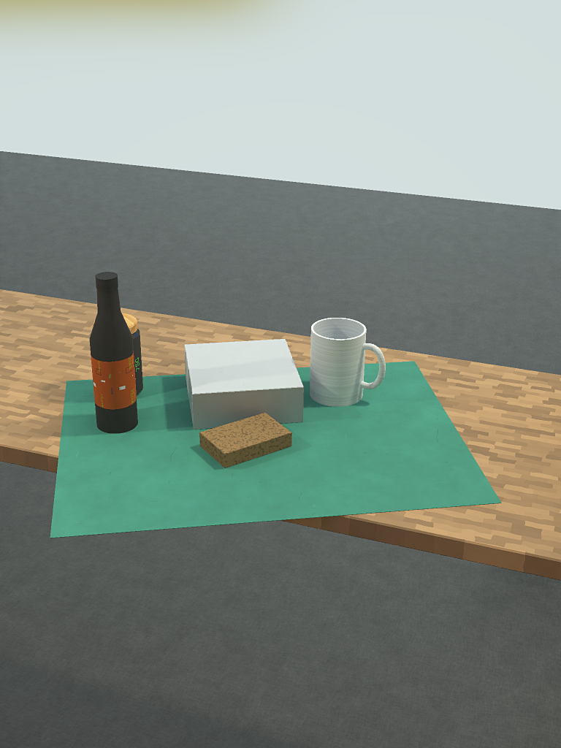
d(the bottle @ (112, 361), the spot at (347, 362)): 1.1 feet
the bottle @ (112, 361) depth (from camera): 4.5 feet
the box @ (245, 440) distance to camera: 4.5 feet
